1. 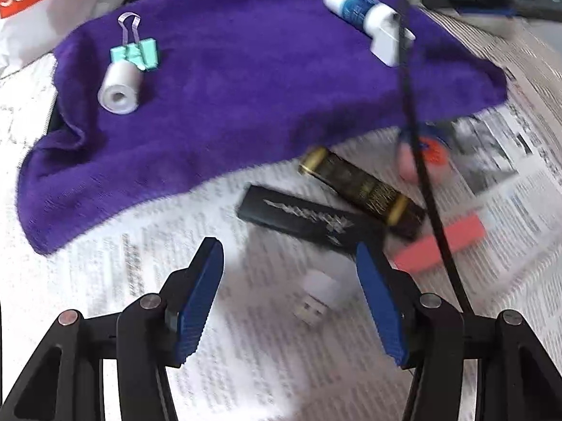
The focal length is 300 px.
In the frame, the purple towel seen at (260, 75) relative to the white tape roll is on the right.
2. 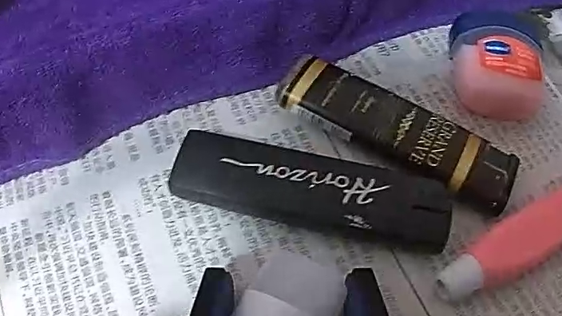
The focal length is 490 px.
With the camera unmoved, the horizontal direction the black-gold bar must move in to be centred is left.
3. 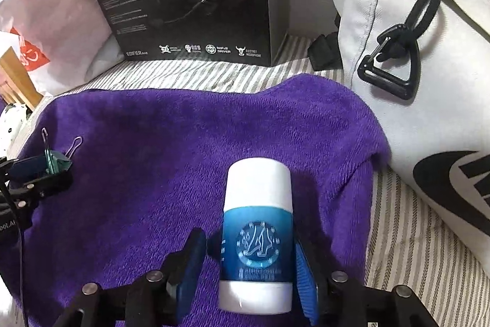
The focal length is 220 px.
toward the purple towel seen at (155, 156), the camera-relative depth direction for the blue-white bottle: farther
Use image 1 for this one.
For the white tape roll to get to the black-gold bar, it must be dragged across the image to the right.
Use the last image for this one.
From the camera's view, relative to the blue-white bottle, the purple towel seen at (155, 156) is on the left.
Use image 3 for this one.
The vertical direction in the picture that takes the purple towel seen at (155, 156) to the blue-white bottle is down.
